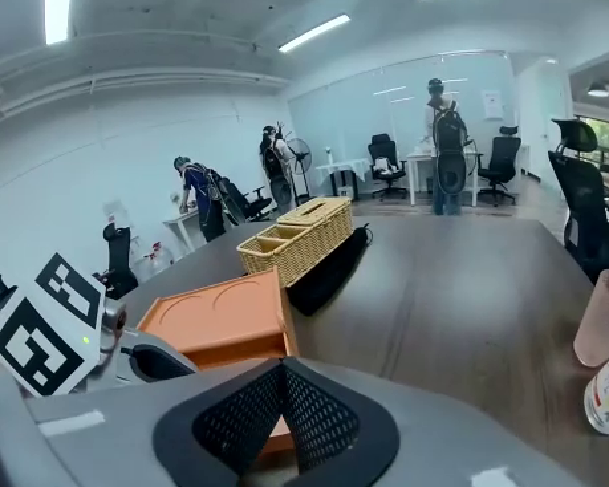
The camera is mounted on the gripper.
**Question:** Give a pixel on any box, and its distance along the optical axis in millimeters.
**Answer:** (211,315), 260mm

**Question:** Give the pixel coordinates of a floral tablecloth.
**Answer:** This photo doesn't show any floral tablecloth.

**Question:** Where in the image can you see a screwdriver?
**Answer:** I can't see the screwdriver here.

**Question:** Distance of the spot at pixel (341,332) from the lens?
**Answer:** 273mm.

